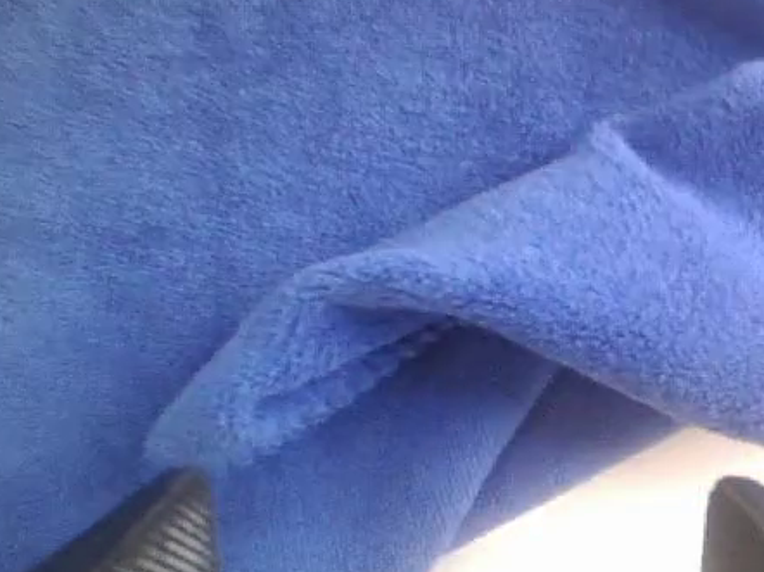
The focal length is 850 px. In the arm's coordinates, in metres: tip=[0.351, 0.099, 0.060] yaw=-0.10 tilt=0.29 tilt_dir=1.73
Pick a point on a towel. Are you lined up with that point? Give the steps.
Towel: at (246, 130)
Spot straight below the gripper: (464, 476)
Error right in the picture ≈ -0.045 m
Error up in the picture ≈ 0.062 m
Picture right, in the arm's axes = (cos(yaw), sin(yaw)) = (cos(-0.10), sin(-0.10)) = (0.995, -0.100)
Picture up, in the arm's axes = (-sin(yaw), cos(yaw)) = (0.100, 0.995)
Move = error right × picture right + error up × picture up = -0.045 × (0.995, -0.100) + 0.062 × (0.100, 0.995) = (-0.039, 0.066) m
Goal = tip + move = (0.351, 0.099) + (-0.039, 0.066) = (0.312, 0.165) m
Length of the move = √((-0.039)² + 0.066²) = 0.077 m
Lined up (within 0.02 m)? 0.077 ≥ 0.02, so no
